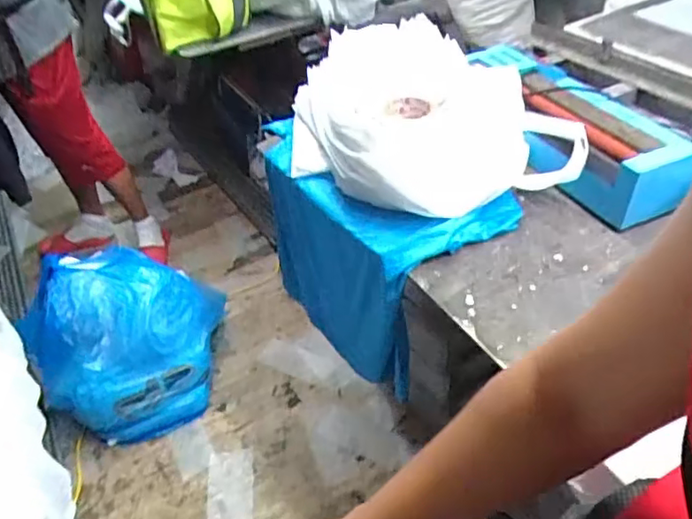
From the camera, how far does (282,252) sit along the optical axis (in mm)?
1318

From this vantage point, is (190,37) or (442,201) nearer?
(442,201)

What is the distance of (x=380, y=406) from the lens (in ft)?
5.422

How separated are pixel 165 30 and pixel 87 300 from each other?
0.755 meters

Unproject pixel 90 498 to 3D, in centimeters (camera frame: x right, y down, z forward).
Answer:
(-64.9, 60.7, 152.6)

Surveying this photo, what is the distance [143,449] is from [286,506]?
16.73 inches

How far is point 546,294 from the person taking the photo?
0.854 meters

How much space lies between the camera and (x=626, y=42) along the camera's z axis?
1.435m

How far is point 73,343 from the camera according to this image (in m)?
1.509

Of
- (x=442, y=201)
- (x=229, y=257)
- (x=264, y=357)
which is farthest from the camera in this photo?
(x=229, y=257)

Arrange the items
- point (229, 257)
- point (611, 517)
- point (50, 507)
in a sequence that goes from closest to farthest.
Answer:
point (611, 517) < point (50, 507) < point (229, 257)

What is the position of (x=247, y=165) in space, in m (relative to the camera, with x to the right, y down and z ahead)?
(-0.390, -0.371, 2.367)

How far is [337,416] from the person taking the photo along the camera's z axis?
1.627 metres

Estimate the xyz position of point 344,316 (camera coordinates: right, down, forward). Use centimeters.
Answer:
(-0.3, 11.3, 118.3)

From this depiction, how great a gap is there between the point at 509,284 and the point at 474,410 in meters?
0.476

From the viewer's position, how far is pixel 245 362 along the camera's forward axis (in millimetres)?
1796

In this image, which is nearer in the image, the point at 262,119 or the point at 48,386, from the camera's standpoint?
the point at 48,386

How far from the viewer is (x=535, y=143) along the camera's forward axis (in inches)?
39.98

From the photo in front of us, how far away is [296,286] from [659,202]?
735 millimetres

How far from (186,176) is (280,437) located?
4.542 feet

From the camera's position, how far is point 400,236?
3.099ft

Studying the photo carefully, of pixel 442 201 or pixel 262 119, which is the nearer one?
pixel 442 201

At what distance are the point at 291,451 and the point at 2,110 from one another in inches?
59.09
